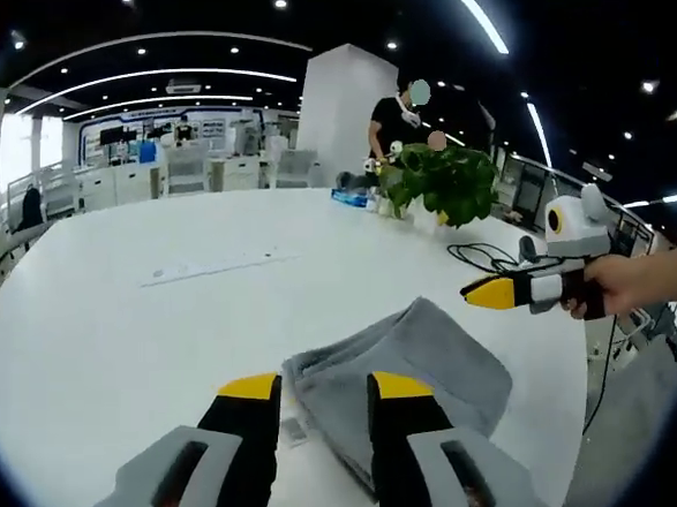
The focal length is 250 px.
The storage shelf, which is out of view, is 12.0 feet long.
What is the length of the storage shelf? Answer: 12.0 feet
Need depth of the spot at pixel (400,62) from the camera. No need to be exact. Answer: About 2986 mm
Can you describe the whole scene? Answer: A gripper with yellow-tipped jaws is held over a gray cloth on a large white table, and a hand on the right holds another yellow-tipped device. A leafy green plant and a person in dark clothing are on the far side. The room looks like an office, with a black ceiling and bright strip lights.
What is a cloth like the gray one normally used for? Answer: It is normally used for wiping or drying things.
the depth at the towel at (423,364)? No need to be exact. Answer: About 233 mm
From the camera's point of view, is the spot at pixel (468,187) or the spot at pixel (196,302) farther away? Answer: The spot at pixel (468,187)
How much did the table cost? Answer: I can't tell from the photo.
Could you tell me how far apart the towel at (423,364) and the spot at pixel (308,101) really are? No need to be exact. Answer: About 4152 mm
